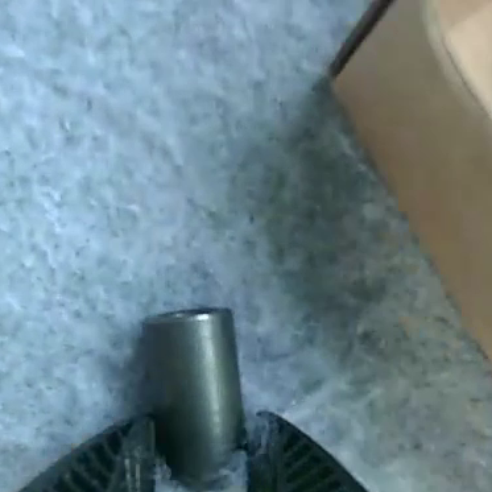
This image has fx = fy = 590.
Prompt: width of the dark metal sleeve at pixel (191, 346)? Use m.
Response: 0.016 m or so.

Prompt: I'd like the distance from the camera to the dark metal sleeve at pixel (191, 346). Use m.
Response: The dark metal sleeve at pixel (191, 346) sits about 0.103 m away.

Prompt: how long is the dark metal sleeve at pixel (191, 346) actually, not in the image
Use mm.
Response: 33 mm end to end.

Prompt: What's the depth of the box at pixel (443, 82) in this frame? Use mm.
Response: About 79 mm from the camera.

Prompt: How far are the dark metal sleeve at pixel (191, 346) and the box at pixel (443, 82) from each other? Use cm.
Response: That's roughly 5.5 cm.

